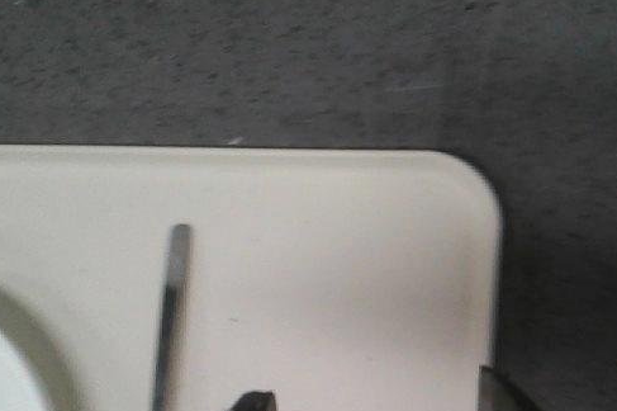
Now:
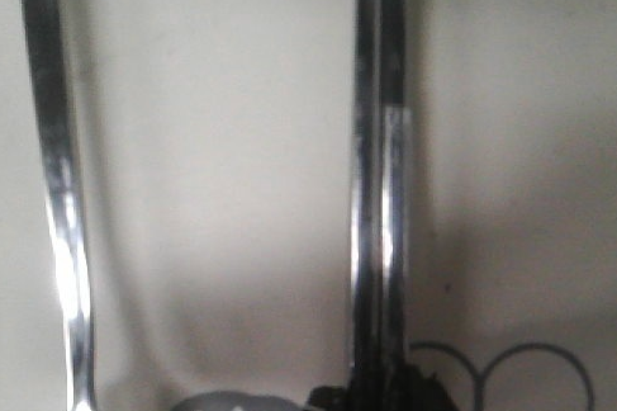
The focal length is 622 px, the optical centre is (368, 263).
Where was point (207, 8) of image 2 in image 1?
[228, 367]
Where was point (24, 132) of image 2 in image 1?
out of view
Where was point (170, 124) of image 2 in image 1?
out of view
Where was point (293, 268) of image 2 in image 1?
out of view
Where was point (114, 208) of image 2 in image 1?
out of view
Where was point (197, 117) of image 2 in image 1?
out of view
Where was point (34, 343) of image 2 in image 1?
out of view
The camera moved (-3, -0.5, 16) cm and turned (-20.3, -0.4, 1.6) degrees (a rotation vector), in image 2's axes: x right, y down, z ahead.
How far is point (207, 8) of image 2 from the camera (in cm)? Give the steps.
In image 1: (228, 367)
Lens distortion: small
With the camera's turn undone = (228, 367) rotated by (20.3, 0.4, -1.6) degrees = (232, 148)
Shift in y = 148 − 8 = 140 px
Pixels from centre = 148 − 263 = -115 px
Depth = (focal length × move down − pixels from centre × move ahead) / shift = (622 × (-0.5) − (-115) × 16) / 140 = (-311 − (-1840)) / 140 = 1529 / 140 = 10.9 cm
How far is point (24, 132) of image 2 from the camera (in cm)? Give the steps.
In image 1: out of view, so can't triangulate
Depth by eye ≈ 12.0 cm
